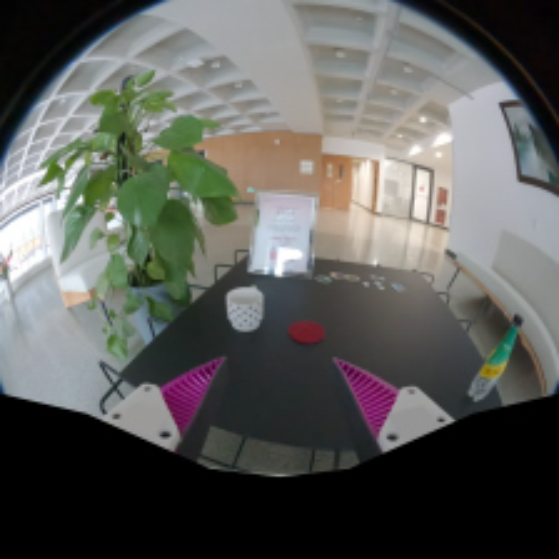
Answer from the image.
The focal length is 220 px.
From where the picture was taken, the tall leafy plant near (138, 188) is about 44 cm away.
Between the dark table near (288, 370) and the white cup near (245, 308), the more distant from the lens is the white cup.
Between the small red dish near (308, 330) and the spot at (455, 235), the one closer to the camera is the small red dish near (308, 330).
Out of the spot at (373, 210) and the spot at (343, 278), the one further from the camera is the spot at (373, 210).
